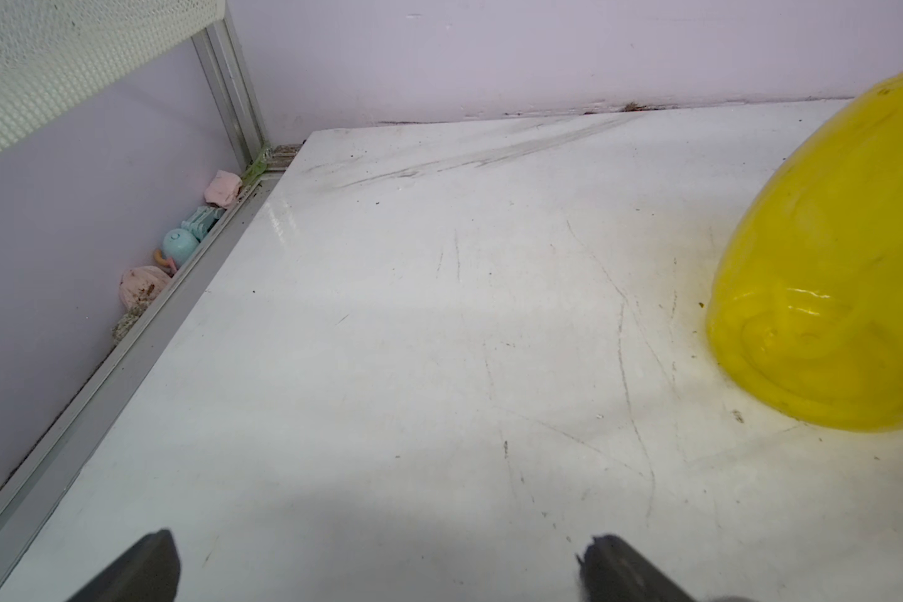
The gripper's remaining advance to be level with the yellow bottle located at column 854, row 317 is 62 mm.
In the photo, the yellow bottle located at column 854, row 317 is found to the right of the gripper.
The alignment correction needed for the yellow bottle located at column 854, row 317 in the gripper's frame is 154 mm to the right and 25 mm up.
